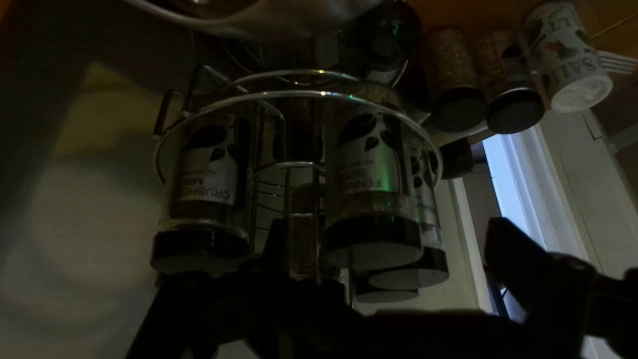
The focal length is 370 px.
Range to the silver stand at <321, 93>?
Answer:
Estimated at 16.3 cm.
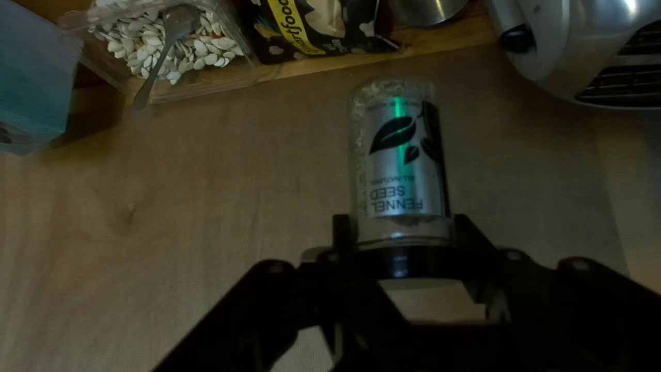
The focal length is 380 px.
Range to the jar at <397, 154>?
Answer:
Estimated at 15.3 cm.
